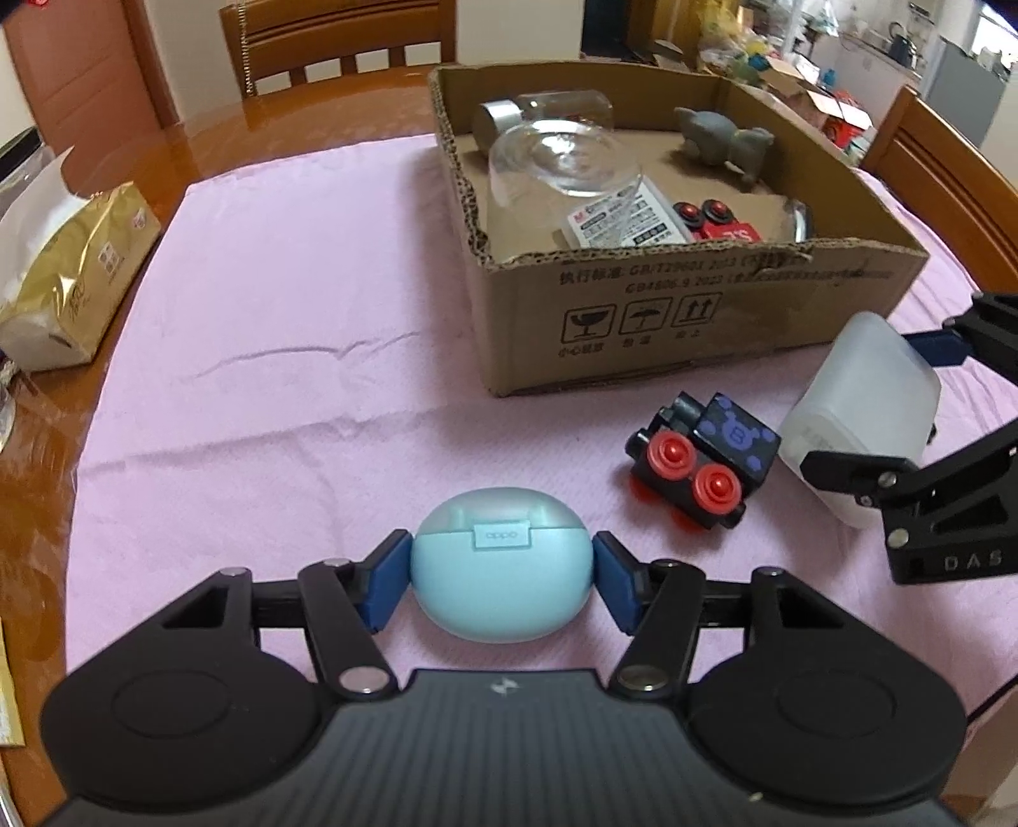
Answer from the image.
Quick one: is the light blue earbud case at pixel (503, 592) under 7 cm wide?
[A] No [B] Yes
B
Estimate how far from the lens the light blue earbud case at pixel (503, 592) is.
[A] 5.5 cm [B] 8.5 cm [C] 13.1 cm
C
